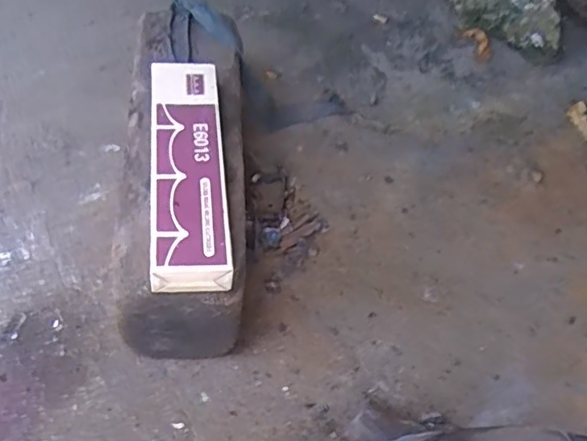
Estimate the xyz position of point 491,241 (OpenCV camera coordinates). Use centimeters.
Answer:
(28.8, 3.7, 87.1)

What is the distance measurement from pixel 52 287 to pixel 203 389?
0.814 ft

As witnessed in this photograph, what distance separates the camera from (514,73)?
1.146 meters

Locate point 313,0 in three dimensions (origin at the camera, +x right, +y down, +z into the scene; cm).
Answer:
(3.2, -45.2, 125.2)

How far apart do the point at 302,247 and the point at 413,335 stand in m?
0.192

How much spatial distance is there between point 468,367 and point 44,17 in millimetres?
970

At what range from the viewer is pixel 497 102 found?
109.0 centimetres

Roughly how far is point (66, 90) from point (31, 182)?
0.211 m

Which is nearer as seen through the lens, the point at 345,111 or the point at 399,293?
the point at 399,293

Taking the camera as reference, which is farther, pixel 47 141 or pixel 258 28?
pixel 258 28

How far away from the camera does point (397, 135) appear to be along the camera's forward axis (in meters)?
0.990

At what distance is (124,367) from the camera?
0.649 metres

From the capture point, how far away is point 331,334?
728 mm

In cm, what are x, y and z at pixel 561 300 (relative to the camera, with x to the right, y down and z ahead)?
(36.6, 11.5, 81.5)

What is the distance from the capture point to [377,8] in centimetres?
125.2

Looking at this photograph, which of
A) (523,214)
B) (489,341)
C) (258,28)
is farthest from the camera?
(258,28)

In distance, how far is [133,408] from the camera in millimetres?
617

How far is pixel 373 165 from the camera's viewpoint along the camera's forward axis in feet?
3.076

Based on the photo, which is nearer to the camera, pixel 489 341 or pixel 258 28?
pixel 489 341

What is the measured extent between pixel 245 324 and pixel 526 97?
716mm

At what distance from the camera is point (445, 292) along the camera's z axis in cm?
79.5

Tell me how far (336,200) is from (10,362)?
522 mm

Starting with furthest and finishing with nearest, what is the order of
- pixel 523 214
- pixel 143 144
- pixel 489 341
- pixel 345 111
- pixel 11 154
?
pixel 345 111
pixel 523 214
pixel 11 154
pixel 489 341
pixel 143 144
